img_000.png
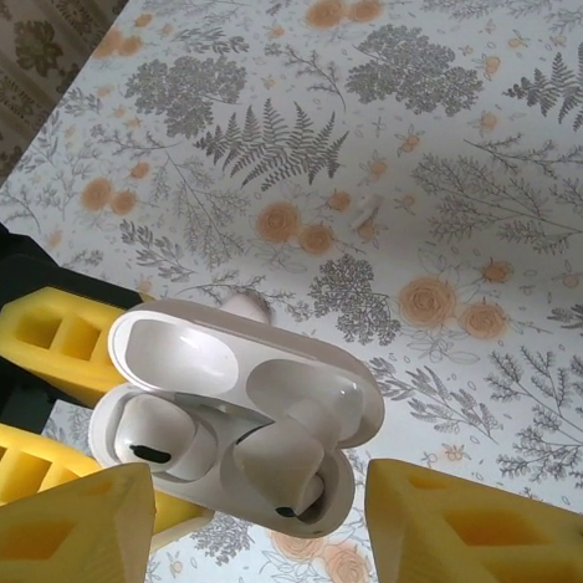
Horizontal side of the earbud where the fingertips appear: right
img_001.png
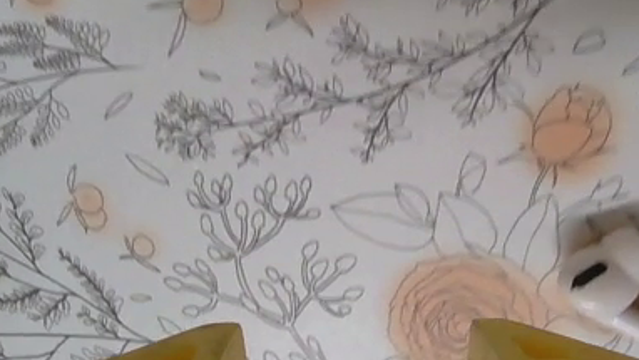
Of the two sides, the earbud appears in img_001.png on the right.
